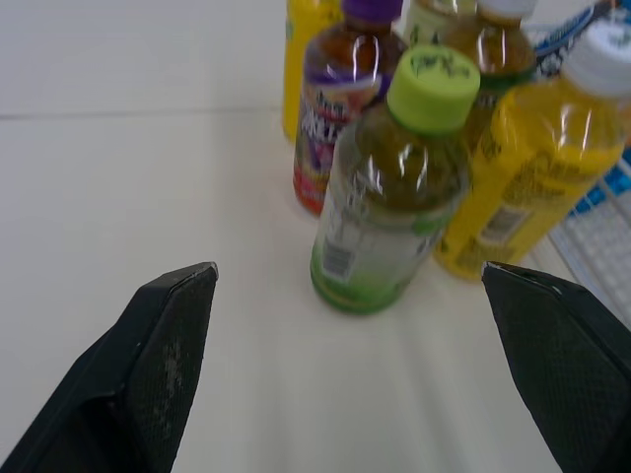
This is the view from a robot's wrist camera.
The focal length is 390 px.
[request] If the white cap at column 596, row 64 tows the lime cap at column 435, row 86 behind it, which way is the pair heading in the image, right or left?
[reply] Right
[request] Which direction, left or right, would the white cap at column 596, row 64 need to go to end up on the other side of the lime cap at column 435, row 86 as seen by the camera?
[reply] Left
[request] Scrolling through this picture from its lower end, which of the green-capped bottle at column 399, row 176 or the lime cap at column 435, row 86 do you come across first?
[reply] The green-capped bottle
